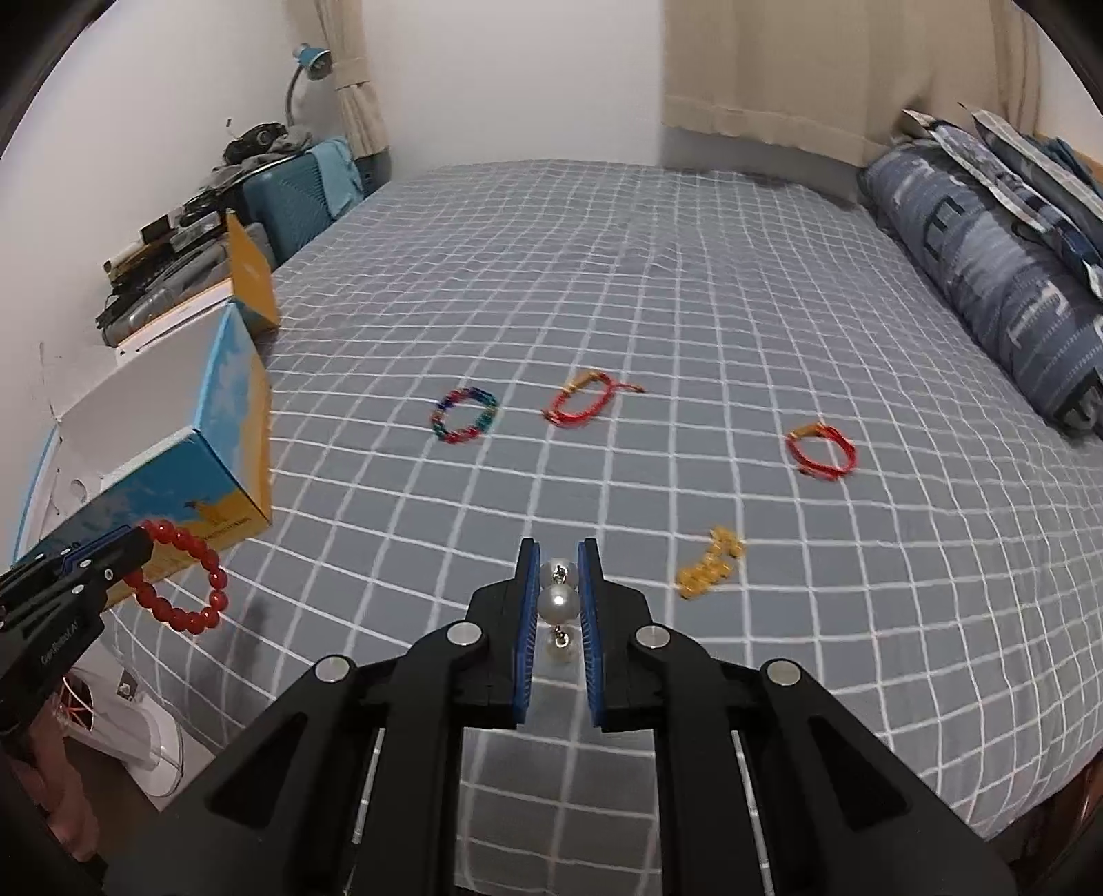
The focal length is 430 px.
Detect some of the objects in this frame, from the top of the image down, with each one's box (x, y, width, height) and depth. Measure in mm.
light blue towel: [307, 137, 57, 83]; 926 mm
red string bracelet: [543, 370, 102, 57]; 371 mm
multicolored bead bracelet: [430, 387, 68, 57]; 368 mm
red string bracelet: [786, 422, 71, 59]; 318 mm
yellow bracelet: [676, 527, 69, 72]; 259 mm

